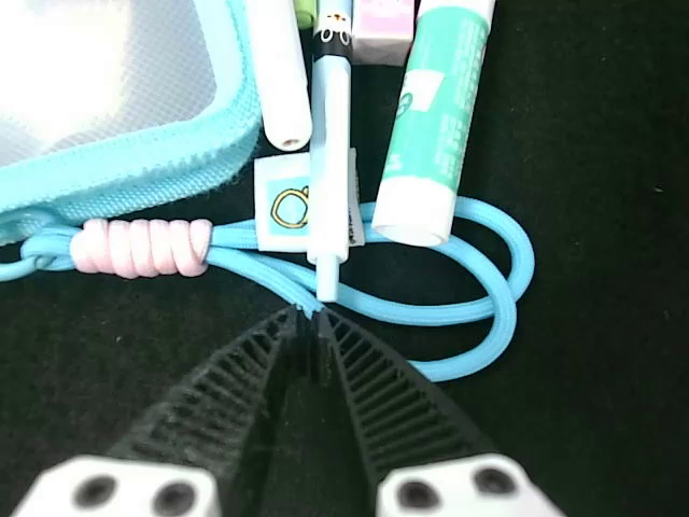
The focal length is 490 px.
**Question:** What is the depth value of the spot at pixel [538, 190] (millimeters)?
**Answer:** roughly 144 mm

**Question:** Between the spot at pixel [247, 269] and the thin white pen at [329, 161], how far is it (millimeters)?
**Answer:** roughly 37 mm

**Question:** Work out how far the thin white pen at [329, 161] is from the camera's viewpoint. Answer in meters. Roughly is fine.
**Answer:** roughly 0.13 m

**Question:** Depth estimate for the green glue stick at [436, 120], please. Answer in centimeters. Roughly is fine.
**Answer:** roughly 12 cm

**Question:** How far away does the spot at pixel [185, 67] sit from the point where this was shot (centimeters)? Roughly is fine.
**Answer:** roughly 14 cm

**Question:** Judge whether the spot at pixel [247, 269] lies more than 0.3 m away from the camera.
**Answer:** no

